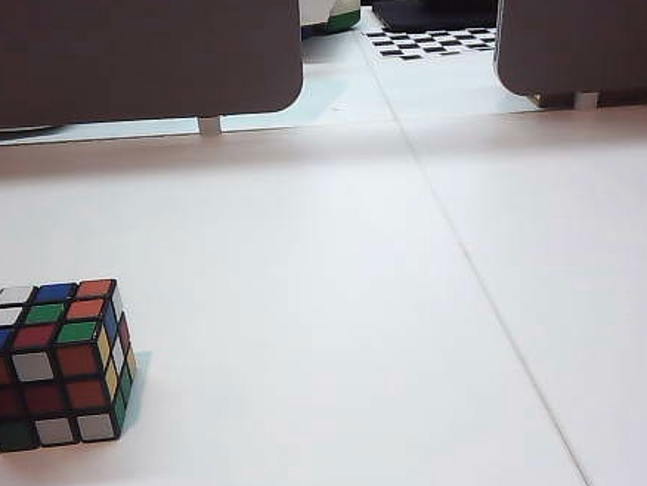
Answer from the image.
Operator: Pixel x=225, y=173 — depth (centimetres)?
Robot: Close to 62.5 centimetres.
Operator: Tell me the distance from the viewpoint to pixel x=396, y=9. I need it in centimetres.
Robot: About 128.1 centimetres from the camera.
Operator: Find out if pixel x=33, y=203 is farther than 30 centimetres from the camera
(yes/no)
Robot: yes
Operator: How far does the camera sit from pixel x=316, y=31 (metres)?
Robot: 1.165 metres from the camera.
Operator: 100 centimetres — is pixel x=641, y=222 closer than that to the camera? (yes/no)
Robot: yes
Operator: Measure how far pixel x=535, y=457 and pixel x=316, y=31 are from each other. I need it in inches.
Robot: The distance is about 38.7 inches.
